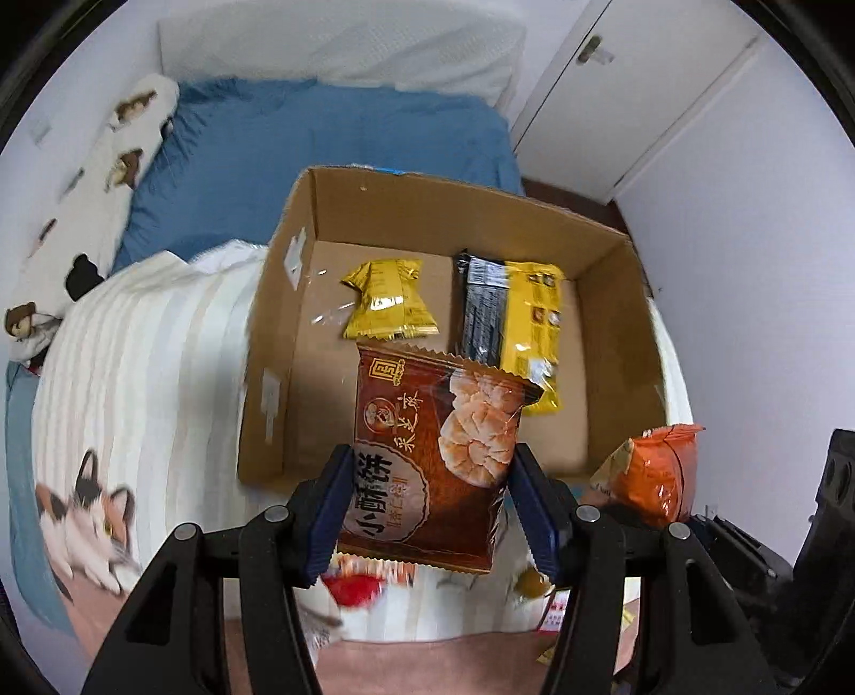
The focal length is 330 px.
distance camera to the small yellow pack seen at <387, 304>: 11.2 inches
distance the cardboard box seen at <278, 342> to the brown biscuit pack seen at <433, 455>: 7.9 inches
range the bed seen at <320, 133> to the small yellow pack seen at <387, 304>: 35.9 inches
